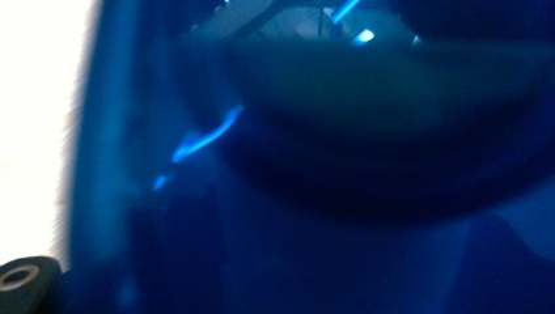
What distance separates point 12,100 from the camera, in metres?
roughly 0.213 m
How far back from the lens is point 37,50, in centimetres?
roughly 22.4 cm
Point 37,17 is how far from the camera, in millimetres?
roughly 233 mm
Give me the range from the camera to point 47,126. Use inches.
roughly 8.0 in
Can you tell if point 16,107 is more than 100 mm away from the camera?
yes
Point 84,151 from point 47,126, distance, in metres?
roughly 0.038 m
